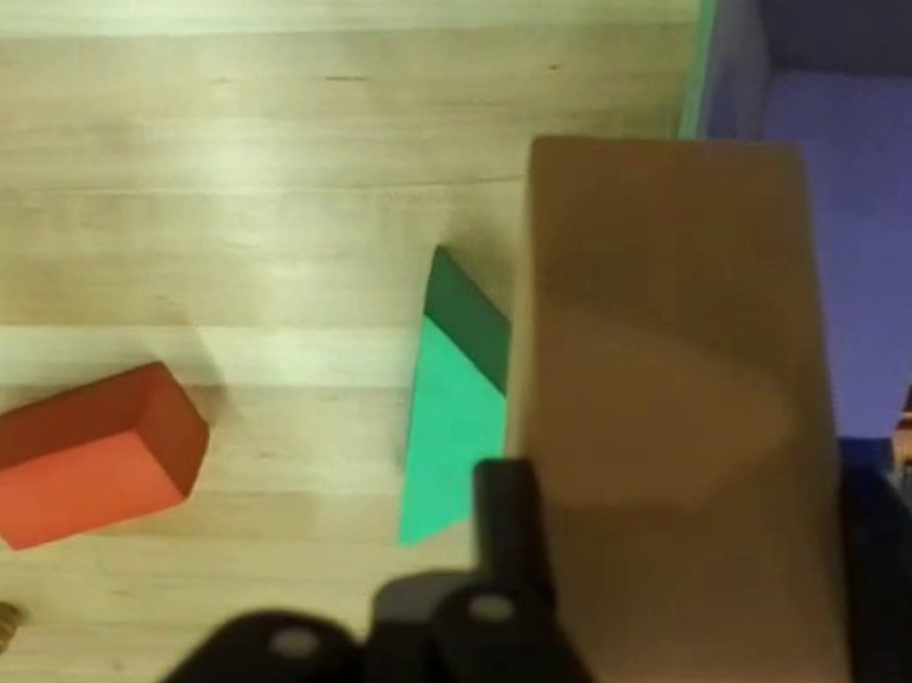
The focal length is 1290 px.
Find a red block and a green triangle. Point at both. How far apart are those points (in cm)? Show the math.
Red block: at (87, 456), depth: about 43.0 cm
Green triangle: at (462, 315), depth: about 39.7 cm
Gap in the image plane: about 13.2 cm
Depth gap = 43.0 - 39.7 = 3.3 cm
Distance = sqrt(gap in the image plane^2 + depth gap^2) = sqrt(13.2^2 + 3.3^2) = 13.6 cm
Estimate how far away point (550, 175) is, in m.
0.17
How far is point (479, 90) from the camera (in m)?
0.37
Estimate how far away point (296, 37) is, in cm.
36.7
